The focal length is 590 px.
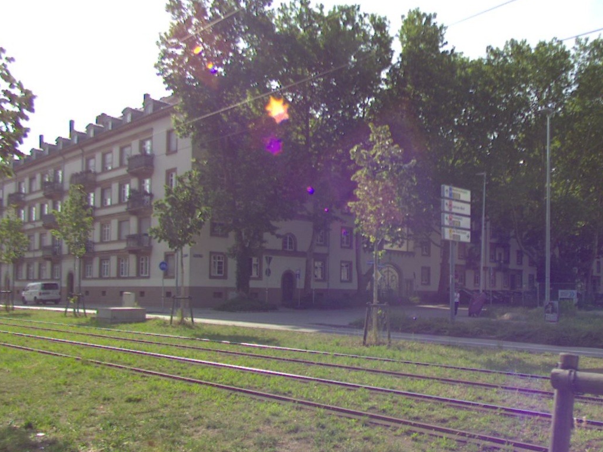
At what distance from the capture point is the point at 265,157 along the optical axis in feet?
117

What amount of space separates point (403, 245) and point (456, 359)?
5196cm

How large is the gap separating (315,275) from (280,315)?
65.4 ft

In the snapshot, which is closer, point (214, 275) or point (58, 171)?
point (214, 275)

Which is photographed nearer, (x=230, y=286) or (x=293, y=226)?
(x=230, y=286)

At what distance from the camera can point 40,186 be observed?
6852 cm

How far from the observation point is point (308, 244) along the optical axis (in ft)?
173

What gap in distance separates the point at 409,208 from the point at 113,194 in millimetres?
43607

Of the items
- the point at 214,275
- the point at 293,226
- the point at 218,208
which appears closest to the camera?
the point at 218,208

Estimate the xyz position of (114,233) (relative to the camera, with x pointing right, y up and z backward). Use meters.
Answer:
(-16.29, -0.79, -54.36)

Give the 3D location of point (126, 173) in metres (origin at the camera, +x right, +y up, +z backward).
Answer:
(-14.87, 4.27, -53.43)

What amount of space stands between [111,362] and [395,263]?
50098mm

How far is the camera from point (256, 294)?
48663 millimetres

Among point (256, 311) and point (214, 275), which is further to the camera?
point (214, 275)

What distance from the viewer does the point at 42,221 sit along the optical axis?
67.4m

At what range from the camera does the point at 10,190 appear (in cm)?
7577

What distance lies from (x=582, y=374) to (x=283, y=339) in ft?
32.6

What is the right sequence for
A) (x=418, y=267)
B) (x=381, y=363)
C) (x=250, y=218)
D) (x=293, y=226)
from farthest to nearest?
1. (x=418, y=267)
2. (x=293, y=226)
3. (x=250, y=218)
4. (x=381, y=363)

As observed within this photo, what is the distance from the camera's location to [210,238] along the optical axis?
46.2 metres

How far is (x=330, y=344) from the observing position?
52.6ft

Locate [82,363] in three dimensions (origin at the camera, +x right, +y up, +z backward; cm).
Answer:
(-422, -263, -1192)

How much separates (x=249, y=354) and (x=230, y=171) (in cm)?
2859

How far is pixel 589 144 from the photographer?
53.6 metres
